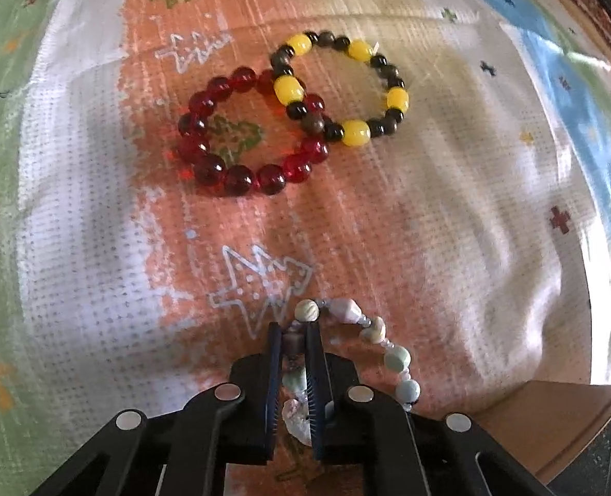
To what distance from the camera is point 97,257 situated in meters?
0.112

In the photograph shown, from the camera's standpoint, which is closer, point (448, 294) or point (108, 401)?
point (108, 401)

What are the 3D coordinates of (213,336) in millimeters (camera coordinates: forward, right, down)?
(116, -36, 34)

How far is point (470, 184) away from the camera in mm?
153

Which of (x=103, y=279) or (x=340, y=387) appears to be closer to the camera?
(x=340, y=387)

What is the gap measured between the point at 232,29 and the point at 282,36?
0.030 m

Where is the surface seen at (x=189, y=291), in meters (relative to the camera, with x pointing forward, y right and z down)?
(0.118, -0.046, 0.017)

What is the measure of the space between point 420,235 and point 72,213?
0.160m

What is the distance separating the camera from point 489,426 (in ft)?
0.377

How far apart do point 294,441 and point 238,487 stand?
0.108 feet

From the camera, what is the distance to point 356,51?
0.509 ft

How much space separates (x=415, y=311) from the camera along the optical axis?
0.133 meters

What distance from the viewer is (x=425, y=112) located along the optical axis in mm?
157

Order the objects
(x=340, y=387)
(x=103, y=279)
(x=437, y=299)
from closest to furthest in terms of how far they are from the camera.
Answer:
(x=340, y=387), (x=103, y=279), (x=437, y=299)

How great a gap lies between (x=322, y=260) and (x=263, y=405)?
2.74 inches

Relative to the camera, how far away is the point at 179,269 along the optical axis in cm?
11.9

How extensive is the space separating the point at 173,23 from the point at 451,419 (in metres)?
0.228

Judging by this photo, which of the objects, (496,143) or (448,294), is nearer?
(448,294)

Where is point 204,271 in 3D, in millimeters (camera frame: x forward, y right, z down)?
(121, -40, 9)

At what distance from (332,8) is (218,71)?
92 millimetres

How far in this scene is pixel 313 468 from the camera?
0.111m

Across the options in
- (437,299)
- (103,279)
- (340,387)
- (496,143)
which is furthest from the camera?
(496,143)

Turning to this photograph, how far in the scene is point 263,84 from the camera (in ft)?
0.466
